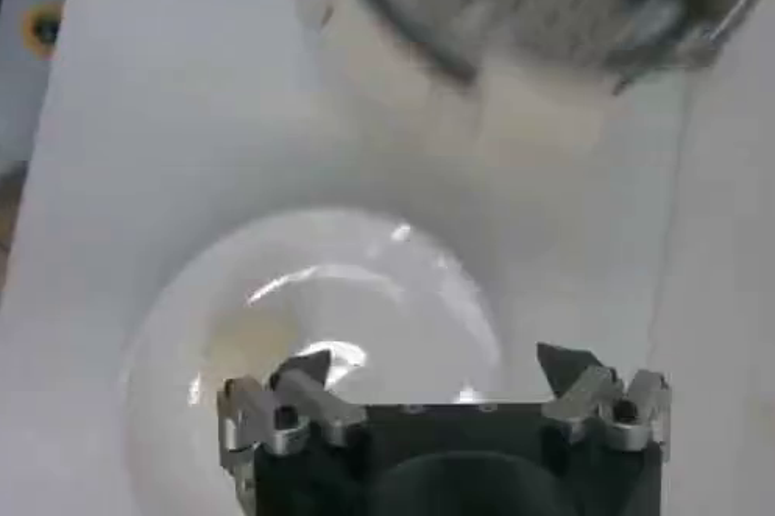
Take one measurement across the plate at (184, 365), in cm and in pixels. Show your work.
Actual size ≈ 28.5 cm
Opposite edges: (128, 421), (462, 266)
Size in pixels = √((462 − 128)² + (421 − 266)²) = 368 px
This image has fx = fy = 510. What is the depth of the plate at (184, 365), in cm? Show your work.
Depth = focal length × actual size ÷ size in pixels = 510 × 28.5 ÷ 368 = 39.5 cm
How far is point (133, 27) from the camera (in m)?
0.39
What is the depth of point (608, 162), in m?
0.53
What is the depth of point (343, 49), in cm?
40.3
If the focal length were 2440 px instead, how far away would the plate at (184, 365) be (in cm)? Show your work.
Depth = focal length × actual size ÷ size in pixels = 2440 × 28.5 ÷ 368 = 189.0 cm
